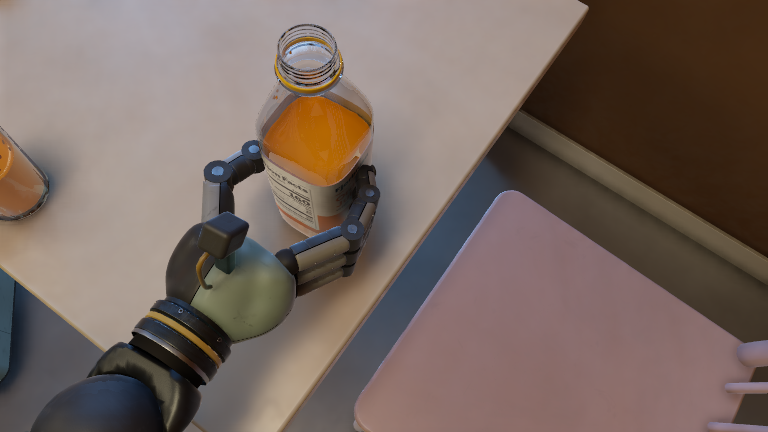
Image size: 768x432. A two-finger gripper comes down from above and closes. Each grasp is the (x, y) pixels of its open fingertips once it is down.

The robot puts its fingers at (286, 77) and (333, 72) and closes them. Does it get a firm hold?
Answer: No

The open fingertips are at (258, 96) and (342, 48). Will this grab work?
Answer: Yes

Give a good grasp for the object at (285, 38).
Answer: [[259, 79], [359, 70]]

